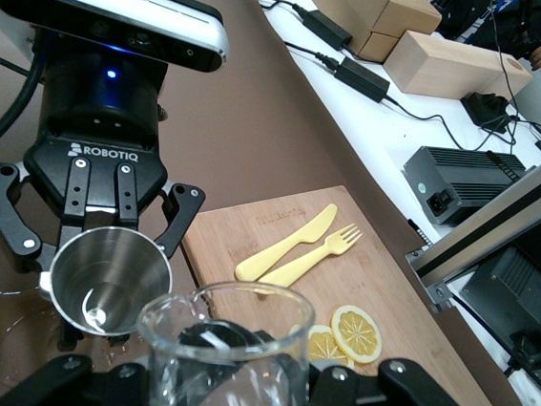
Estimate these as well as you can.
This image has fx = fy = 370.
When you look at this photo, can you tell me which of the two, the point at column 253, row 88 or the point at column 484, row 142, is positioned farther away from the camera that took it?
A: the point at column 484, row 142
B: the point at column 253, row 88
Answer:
A
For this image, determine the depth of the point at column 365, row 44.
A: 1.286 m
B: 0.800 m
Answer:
B
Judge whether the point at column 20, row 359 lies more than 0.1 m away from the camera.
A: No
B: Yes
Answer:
B
